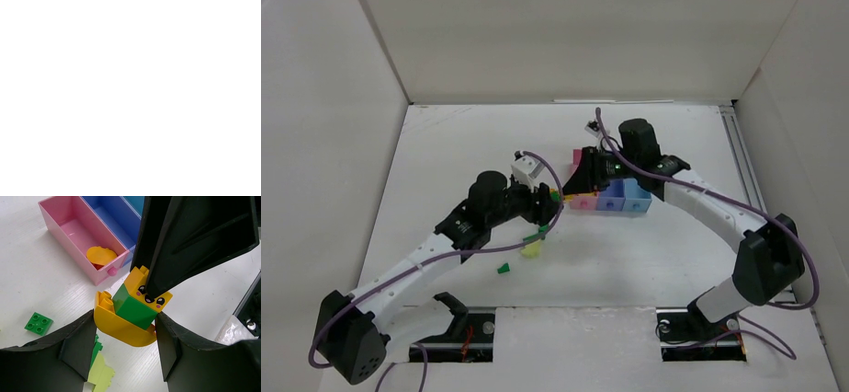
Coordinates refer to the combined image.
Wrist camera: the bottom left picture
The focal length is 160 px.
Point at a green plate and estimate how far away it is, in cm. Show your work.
Position in the image: (38, 323)
Edge pixels: (29, 320), (48, 328)
Size in pixels = √((48 - 29)² + (328 - 320)²) = 21 px
Physical size ≈ 3.4 cm
Distance = focal length × physical size / size in pixels = 160 × 3.4 / 21 = 25.9 cm
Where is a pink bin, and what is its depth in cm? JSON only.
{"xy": [53, 220], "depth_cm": 27.4}
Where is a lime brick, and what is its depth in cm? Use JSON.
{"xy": [100, 375], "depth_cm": 26.6}
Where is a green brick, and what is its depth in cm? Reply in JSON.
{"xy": [132, 307], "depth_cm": 12.7}
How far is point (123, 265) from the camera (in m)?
0.354
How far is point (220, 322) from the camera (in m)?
0.399
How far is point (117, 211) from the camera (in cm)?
36.3
